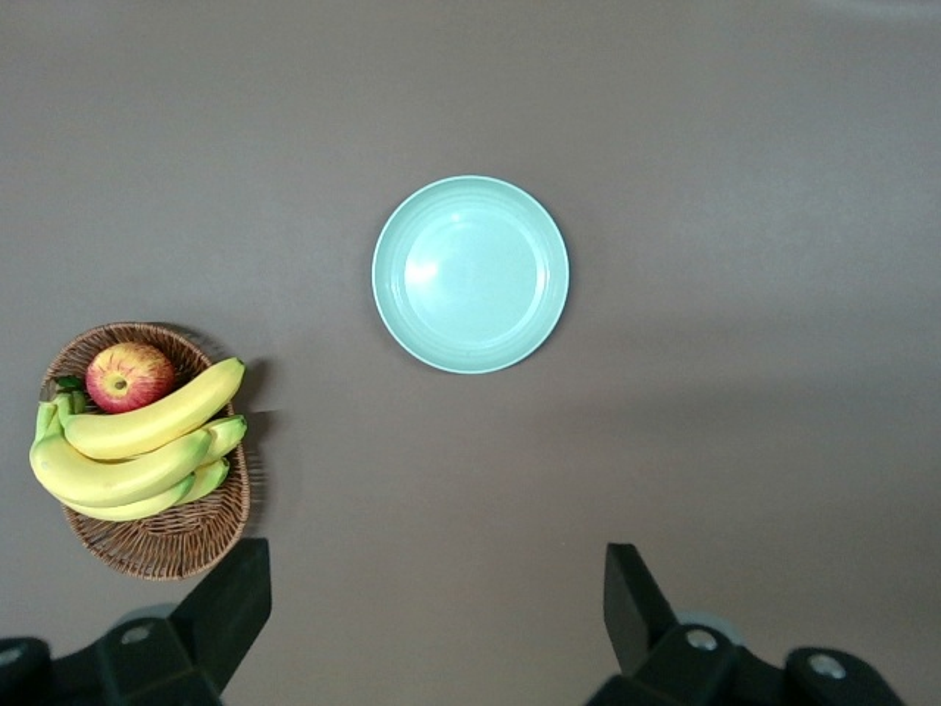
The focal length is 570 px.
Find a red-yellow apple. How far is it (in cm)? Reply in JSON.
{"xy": [130, 375], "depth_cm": 54.5}
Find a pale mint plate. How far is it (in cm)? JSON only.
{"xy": [471, 274], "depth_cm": 59.4}
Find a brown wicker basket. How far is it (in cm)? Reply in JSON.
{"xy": [162, 537], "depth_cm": 62.3}
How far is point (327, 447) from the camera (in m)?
0.622
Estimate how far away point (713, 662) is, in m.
0.098
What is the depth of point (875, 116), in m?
0.579
